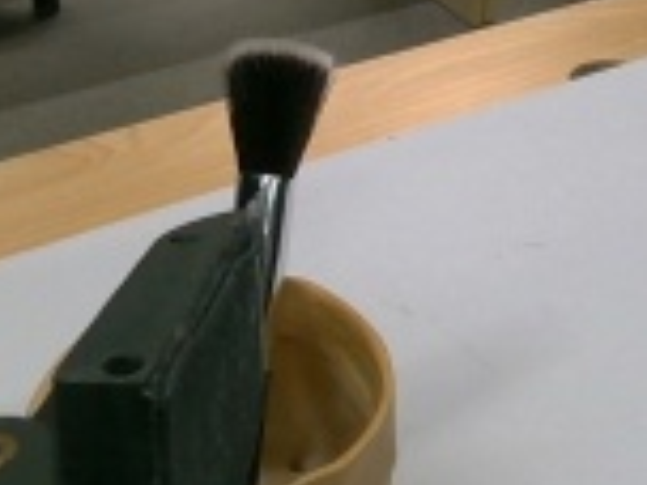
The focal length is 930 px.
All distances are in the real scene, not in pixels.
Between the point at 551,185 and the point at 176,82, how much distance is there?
4.431 feet

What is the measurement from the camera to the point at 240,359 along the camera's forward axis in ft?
0.302

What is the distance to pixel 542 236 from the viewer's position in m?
0.354

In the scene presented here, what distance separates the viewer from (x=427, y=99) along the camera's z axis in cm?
46.9

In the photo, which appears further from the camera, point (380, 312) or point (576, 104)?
point (576, 104)

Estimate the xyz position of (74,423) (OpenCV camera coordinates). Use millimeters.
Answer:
(-19, 14, 73)

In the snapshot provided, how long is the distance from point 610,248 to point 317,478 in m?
0.201

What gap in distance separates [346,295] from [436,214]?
57mm

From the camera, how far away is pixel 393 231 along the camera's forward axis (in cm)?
36.0

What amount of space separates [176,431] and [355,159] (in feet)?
1.075

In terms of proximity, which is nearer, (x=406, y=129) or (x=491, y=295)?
(x=491, y=295)

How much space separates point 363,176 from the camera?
1.274 feet

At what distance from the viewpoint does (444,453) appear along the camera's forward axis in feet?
0.916

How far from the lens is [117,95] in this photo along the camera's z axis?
162.9 centimetres

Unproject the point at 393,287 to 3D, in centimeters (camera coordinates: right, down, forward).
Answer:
(2.6, 1.6, 33.7)

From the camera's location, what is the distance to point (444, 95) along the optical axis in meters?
0.473

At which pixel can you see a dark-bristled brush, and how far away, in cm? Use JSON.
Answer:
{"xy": [274, 121], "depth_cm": 21.2}

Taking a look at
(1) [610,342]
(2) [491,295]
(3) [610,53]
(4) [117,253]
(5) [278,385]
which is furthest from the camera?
(3) [610,53]
